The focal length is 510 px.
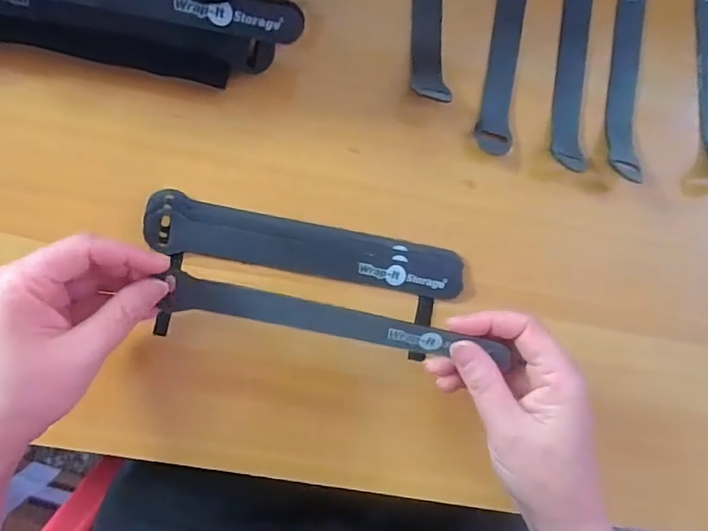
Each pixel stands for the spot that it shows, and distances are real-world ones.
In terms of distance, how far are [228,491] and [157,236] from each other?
0.197 m

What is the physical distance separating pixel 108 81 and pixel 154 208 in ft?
0.312

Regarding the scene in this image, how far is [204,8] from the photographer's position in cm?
27.9

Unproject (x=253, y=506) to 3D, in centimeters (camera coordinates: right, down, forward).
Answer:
(-7.4, 17.8, 36.8)

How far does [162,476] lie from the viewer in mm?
365

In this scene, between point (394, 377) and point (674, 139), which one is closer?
point (394, 377)

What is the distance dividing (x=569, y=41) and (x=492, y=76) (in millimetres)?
64

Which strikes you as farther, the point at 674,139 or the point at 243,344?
the point at 674,139

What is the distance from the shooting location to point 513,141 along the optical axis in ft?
1.156

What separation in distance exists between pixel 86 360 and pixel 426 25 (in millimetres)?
296

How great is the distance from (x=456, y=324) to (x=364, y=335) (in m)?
0.051

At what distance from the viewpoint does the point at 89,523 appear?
394 millimetres

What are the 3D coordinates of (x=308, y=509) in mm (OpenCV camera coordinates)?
(-34, 181, 373)

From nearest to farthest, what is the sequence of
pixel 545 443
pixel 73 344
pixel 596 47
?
pixel 73 344, pixel 545 443, pixel 596 47

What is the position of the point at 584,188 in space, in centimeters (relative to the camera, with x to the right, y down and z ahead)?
(16.0, -5.3, 37.0)

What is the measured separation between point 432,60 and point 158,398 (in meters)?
0.281

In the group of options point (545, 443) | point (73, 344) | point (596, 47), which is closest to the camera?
point (73, 344)

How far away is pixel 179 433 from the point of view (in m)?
0.312

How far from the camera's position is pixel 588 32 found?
0.372 meters

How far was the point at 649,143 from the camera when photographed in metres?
0.383

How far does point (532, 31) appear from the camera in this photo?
363 mm

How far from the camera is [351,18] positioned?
0.350 metres

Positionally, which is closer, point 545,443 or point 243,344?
point 545,443
